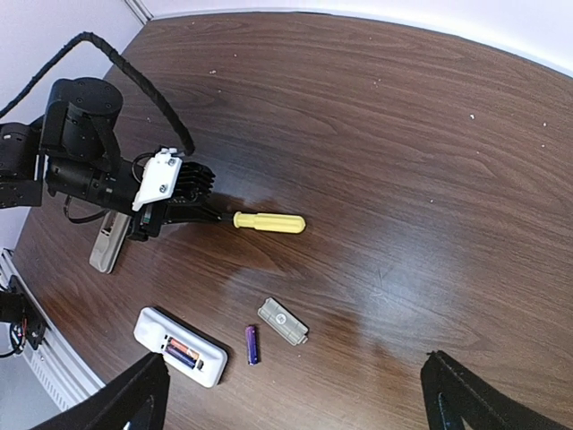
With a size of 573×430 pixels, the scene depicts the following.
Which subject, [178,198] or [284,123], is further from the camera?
[284,123]

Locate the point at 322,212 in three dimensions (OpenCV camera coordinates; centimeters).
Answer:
(3.6, 0.0, 34.4)

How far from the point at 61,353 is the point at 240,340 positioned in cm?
35.5

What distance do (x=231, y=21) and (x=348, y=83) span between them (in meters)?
0.318

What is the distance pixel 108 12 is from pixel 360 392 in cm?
94.3

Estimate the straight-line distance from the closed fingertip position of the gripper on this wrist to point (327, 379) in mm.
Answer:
228

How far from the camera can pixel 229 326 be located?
1.076 feet

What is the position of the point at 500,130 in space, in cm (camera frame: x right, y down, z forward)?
(27.0, -10.6, 31.6)

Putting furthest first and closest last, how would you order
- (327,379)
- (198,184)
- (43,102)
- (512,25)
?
1. (43,102)
2. (512,25)
3. (327,379)
4. (198,184)

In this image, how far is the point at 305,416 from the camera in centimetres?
27.4

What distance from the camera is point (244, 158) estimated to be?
15.63 inches

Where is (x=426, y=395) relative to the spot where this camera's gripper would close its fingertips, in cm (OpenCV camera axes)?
(4.6, 1.0, -0.6)

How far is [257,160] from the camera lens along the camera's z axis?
1.279 ft

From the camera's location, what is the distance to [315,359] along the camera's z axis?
0.293m

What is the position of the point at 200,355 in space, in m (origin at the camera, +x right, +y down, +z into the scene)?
(-0.100, 0.158, 0.304)

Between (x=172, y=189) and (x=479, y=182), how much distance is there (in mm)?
326

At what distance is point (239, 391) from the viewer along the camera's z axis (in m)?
0.299

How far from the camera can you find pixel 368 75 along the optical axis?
39.2 centimetres

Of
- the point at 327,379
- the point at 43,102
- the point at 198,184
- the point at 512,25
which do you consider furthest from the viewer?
the point at 43,102

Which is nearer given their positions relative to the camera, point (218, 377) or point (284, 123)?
point (218, 377)

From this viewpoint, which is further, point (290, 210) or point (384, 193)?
point (290, 210)

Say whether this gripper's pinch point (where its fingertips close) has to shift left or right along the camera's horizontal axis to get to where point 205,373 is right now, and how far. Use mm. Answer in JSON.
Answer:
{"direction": "left", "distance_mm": 96}

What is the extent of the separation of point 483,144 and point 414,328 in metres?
0.235

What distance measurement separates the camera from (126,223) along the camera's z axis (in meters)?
0.405

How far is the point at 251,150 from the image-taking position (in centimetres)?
39.8

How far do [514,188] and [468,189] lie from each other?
62 mm

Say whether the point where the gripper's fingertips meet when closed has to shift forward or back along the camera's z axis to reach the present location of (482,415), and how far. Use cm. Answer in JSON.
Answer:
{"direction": "back", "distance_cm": 3.8}
